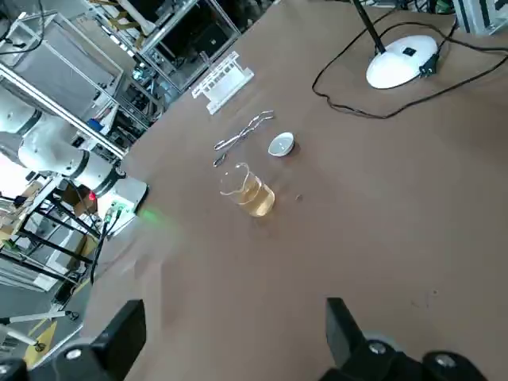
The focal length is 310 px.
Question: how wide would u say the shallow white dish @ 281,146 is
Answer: Around 0.065 m, I'd say.

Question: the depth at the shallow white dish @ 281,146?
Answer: Close to 0.717 m.

